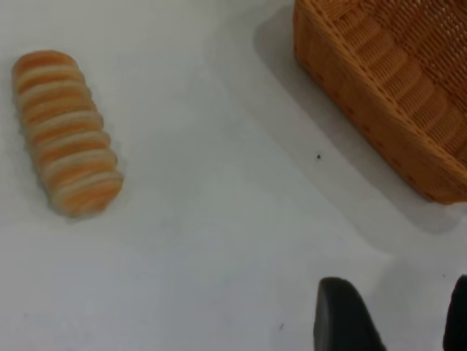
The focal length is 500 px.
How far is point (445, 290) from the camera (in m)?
0.498
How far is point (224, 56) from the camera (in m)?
0.524
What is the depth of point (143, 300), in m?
0.407
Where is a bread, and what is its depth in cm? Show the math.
Location: (68, 132)
Endpoints: (34, 51), (93, 213)
Apparent size = √((93 - 34)² + (213 - 51)²) = 172 px
Physical size ≈ 14.7 cm
Depth = focal length · physical size / apparent size = 500 · 14.7 / 172 = 42.7 cm
